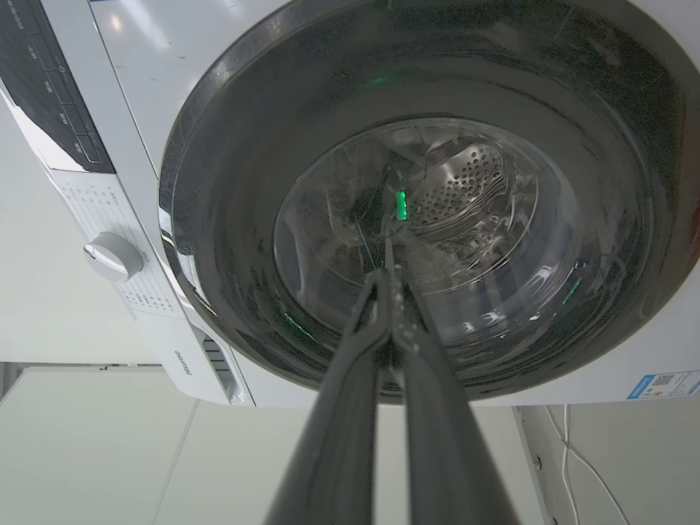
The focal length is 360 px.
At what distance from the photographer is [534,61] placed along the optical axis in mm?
218

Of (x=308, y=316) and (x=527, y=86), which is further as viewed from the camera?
(x=308, y=316)

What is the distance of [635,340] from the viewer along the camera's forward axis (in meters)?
0.431

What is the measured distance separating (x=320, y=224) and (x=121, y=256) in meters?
0.228

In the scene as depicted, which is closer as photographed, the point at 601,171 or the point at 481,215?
the point at 601,171

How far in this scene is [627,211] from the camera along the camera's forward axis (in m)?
0.285

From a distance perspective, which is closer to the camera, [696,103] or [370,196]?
[696,103]

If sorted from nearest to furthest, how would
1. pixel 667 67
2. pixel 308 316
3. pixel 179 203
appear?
pixel 667 67 < pixel 179 203 < pixel 308 316

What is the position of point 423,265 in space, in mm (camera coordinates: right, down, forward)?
(90, 4, 438)

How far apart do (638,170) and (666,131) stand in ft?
0.106

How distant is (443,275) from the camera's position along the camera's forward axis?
0.445m

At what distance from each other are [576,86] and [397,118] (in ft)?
0.404

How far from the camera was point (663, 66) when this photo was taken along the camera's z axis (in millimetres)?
224

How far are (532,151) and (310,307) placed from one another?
0.948 feet

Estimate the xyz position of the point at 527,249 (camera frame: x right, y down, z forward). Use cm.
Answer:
(19.7, -1.4, 38.5)

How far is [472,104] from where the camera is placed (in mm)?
243

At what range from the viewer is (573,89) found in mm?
229

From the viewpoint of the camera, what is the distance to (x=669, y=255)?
0.988 ft

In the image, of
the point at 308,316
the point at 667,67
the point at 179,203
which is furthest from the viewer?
the point at 308,316

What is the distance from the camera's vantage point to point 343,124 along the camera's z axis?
0.862 ft

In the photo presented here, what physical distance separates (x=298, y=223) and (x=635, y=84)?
0.986ft

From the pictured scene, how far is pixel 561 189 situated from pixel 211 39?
30.7 cm

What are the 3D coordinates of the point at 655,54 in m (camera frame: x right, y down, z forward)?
(0.209, -0.143, 0.220)
